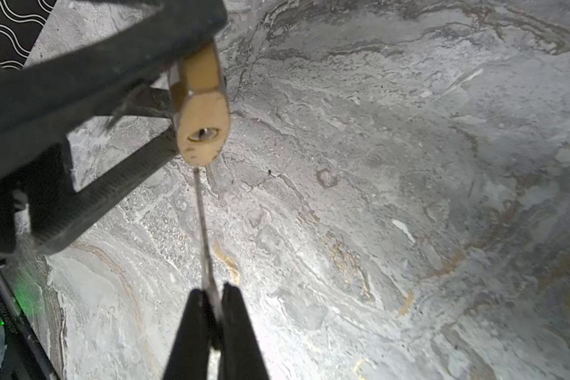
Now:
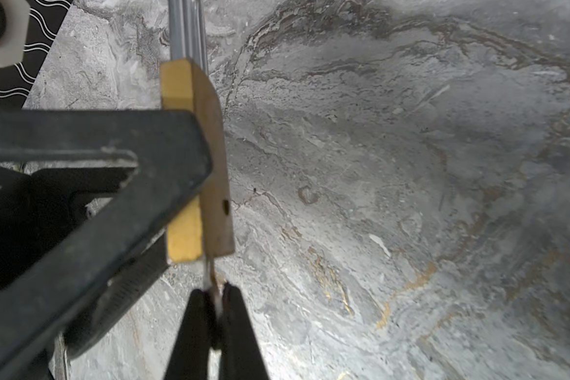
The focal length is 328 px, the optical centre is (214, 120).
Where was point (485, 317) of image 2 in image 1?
[515, 306]
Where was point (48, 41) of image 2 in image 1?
[44, 13]
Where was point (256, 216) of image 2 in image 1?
[270, 199]
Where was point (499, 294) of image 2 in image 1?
[530, 283]
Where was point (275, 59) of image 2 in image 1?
[293, 38]
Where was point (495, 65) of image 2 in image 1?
[533, 50]
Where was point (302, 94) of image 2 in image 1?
[322, 74]
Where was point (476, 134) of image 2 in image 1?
[510, 120]
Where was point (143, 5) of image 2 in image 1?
out of view
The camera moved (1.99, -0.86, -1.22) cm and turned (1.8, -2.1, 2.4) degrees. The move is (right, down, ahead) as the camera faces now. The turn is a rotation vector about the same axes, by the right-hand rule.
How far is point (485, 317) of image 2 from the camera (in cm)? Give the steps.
In image 1: (515, 306)
Lens distortion: small, but non-square pixels can throw off triangulation
Depth by eye ≈ 16.1 cm
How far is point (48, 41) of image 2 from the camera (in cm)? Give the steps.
In image 1: (44, 13)
Lens distortion: small, but non-square pixels can throw off triangulation
Depth by eye ≈ 58.3 cm
